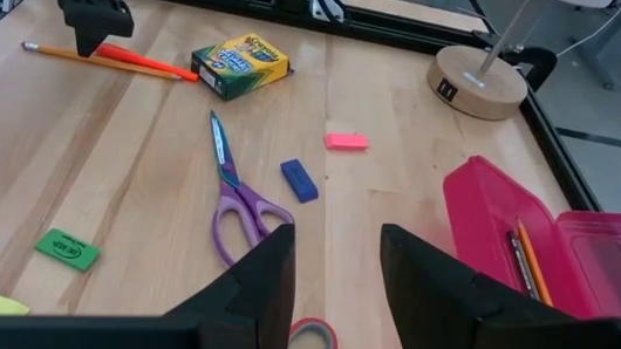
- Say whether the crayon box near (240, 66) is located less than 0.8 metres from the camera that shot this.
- yes
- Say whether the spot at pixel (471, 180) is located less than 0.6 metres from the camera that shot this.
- yes
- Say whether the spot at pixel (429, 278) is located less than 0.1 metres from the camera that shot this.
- yes
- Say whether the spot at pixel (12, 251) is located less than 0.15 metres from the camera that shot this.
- no
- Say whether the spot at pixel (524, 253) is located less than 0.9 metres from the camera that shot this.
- yes
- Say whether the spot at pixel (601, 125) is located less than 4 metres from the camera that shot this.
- yes
